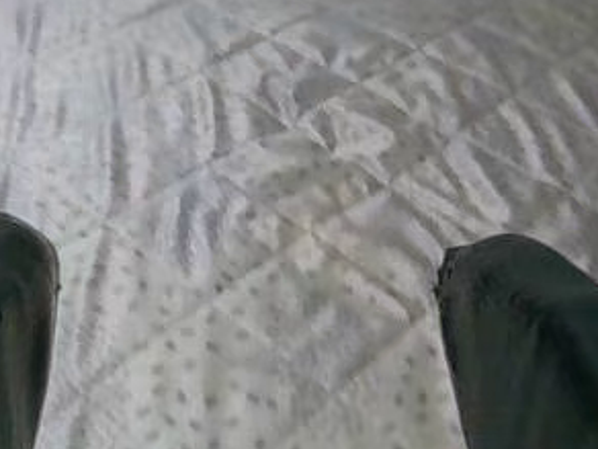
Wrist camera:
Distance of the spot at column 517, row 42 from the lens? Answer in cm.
83.3 centimetres, roughly.
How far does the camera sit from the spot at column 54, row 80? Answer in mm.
Roughly 648 millimetres from the viewpoint.
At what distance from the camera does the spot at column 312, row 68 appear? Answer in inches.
Somewhere near 28.7 inches.
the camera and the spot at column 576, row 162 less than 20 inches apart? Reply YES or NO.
NO.
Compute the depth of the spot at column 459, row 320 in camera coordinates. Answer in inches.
It's 4.0 inches away.
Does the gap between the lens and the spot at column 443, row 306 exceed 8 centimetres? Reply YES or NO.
YES.
